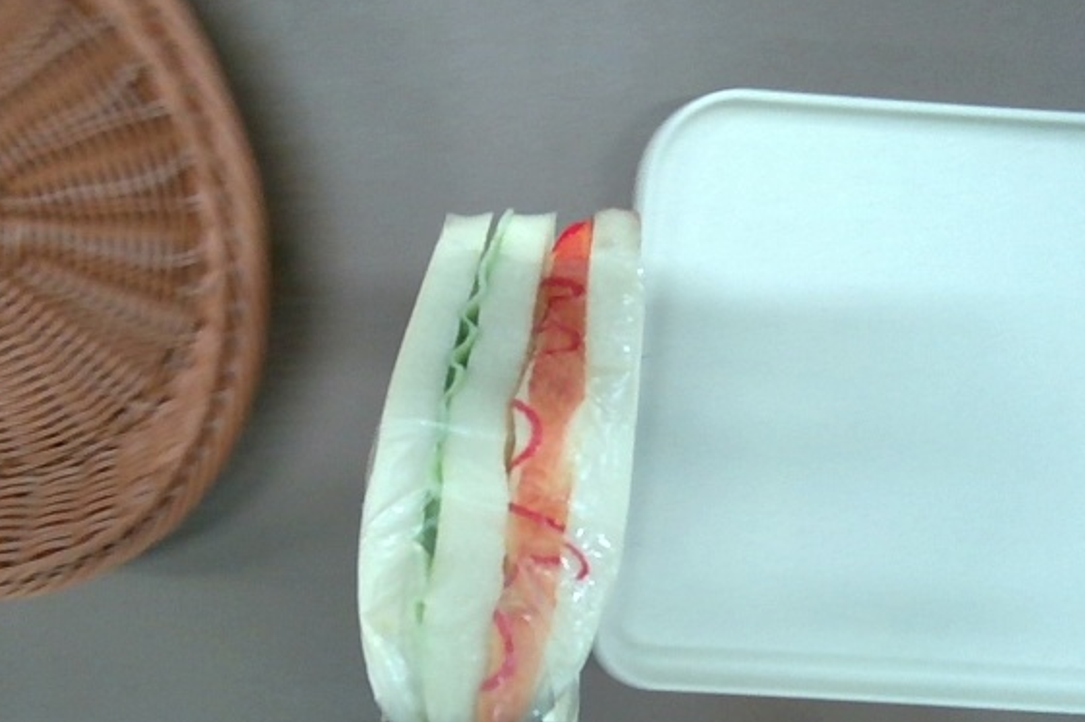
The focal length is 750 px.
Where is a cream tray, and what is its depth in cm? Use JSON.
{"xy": [899, 401], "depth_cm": 31.8}
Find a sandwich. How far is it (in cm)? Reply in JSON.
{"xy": [500, 500], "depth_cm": 13.0}
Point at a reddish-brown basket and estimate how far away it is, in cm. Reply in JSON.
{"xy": [55, 285], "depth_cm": 29.9}
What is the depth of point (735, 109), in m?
0.278
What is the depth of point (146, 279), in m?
0.297
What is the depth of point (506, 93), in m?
0.279
